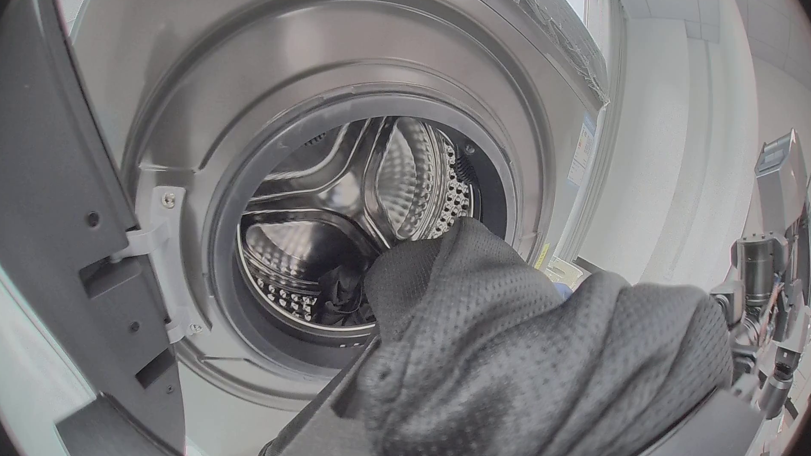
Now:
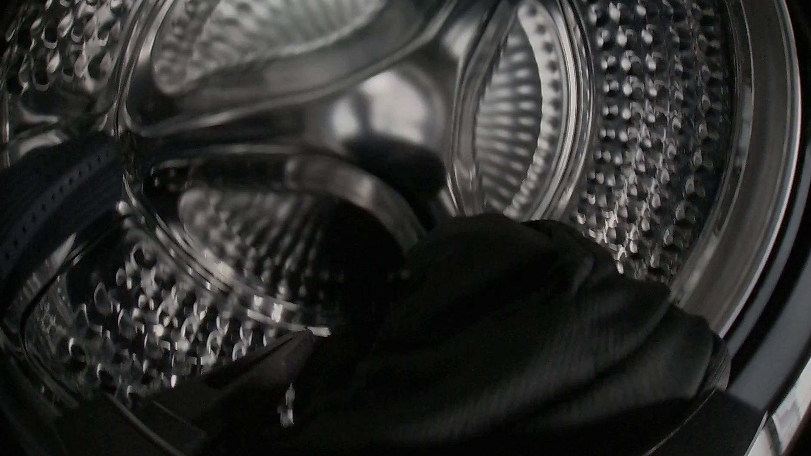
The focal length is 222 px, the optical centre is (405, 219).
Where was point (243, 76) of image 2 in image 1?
[285, 183]
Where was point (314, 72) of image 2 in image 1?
[313, 182]
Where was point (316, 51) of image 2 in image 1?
[313, 174]
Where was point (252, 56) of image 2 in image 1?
[288, 175]
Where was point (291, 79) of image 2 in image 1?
[305, 185]
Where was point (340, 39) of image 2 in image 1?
[321, 170]
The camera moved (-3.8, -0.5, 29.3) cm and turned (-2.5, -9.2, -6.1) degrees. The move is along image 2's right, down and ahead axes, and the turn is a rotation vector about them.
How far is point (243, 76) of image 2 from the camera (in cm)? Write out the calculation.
In image 1: (285, 183)
Lens distortion: too large to triangulate
Depth ~ 11.7 cm
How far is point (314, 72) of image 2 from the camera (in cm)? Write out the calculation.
In image 1: (313, 182)
Lens distortion: too large to triangulate
Depth ~ 12.5 cm
